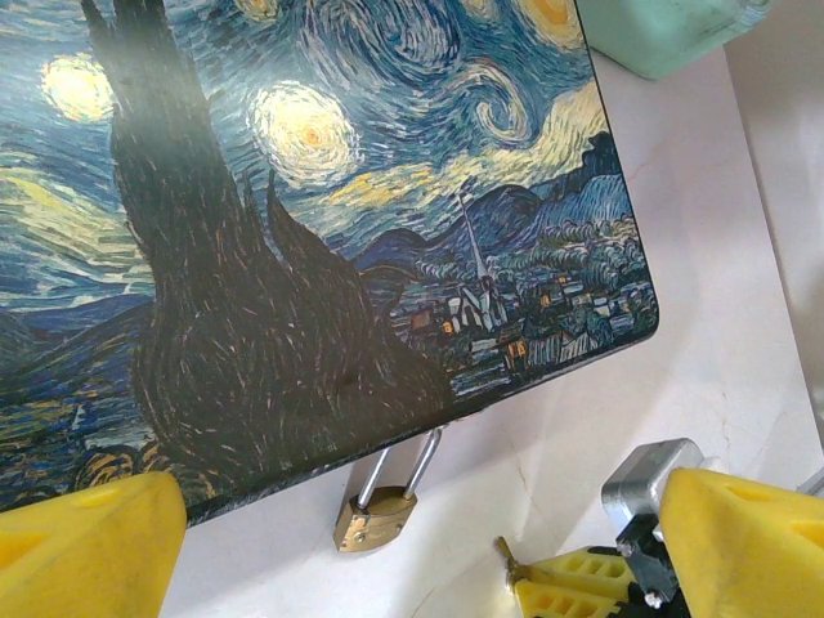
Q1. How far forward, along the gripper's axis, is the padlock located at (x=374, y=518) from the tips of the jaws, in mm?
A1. 74 millimeters

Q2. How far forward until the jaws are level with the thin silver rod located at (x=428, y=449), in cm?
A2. 11.5 centimeters

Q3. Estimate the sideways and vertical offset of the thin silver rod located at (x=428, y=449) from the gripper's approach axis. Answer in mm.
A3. right 5 millimeters, down 89 millimeters

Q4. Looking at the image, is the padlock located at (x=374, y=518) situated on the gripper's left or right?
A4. left

